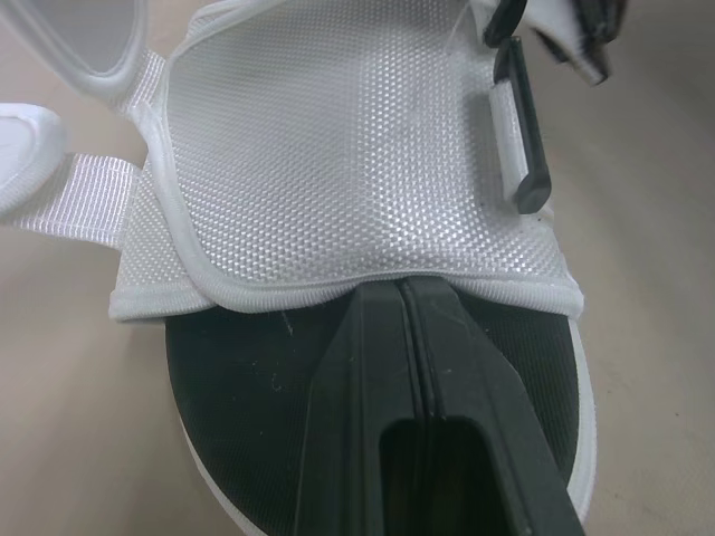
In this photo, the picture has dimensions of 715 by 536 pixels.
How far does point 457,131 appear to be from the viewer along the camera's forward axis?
0.10 meters

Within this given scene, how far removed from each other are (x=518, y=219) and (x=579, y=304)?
0.02 meters

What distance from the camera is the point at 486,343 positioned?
0.224 ft

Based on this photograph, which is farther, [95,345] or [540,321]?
[95,345]

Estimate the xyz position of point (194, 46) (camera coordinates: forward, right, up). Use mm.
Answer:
(140, -52, 70)

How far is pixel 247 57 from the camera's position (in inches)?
5.27

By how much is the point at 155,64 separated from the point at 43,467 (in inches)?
5.06

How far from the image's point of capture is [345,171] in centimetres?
10.2

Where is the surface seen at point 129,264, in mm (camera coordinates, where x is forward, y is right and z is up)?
(120, -63, 0)

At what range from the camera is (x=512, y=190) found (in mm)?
90

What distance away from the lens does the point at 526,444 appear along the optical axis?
0.181ft

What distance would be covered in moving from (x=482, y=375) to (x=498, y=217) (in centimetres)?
4.5

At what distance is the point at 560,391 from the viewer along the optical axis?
0.09 m

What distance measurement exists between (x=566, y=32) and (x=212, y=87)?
0.10 m

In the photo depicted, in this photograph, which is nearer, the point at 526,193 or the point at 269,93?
the point at 526,193

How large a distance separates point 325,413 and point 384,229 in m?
0.04

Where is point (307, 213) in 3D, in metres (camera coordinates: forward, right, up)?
(0.101, -0.012, 0.012)

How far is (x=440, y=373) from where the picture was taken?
0.06 meters

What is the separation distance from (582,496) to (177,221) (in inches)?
4.44

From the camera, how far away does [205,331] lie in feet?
0.36
